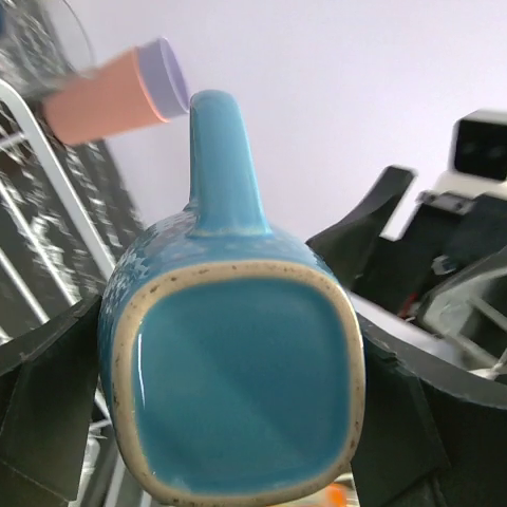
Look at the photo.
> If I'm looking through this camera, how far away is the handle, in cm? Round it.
Roughly 10 centimeters.
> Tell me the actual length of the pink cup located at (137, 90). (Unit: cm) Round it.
Roughly 17 centimeters.
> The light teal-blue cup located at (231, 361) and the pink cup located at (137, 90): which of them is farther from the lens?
The pink cup.
